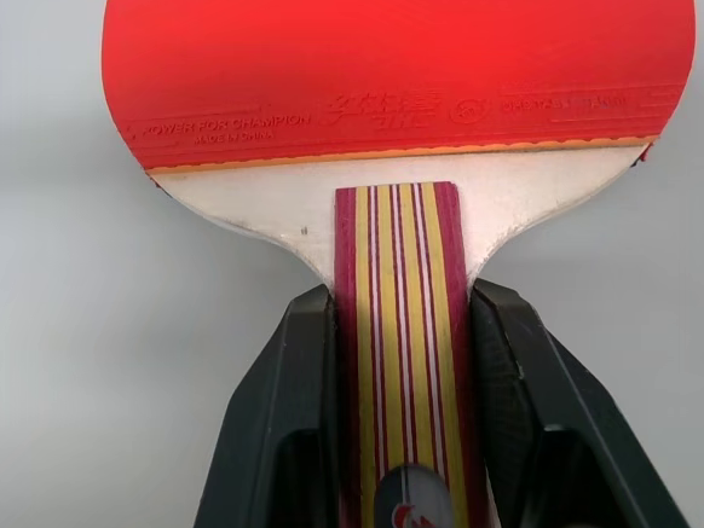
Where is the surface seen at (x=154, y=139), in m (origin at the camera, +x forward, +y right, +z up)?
(0.105, -0.044, 0.028)

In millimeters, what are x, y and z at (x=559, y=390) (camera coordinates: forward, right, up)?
(63, 27, -17)

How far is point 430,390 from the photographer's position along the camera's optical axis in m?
0.08

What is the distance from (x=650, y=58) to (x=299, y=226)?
0.08 m

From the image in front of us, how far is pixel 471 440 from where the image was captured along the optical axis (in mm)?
75

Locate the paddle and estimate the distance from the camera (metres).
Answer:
[393, 108], 0.101 metres

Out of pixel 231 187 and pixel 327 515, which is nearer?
pixel 327 515

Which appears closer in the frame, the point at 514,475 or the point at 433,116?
the point at 514,475

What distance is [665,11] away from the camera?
9.9 centimetres

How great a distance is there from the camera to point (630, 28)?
3.90 inches

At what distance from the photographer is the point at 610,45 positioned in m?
0.10

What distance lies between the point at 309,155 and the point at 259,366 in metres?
0.05

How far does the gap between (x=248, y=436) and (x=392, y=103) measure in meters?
0.07

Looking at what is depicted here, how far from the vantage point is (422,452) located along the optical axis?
0.07 metres

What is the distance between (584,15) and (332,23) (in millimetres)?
55

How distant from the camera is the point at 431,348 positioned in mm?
79

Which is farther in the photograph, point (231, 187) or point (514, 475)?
point (231, 187)

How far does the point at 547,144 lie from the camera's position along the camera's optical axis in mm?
99
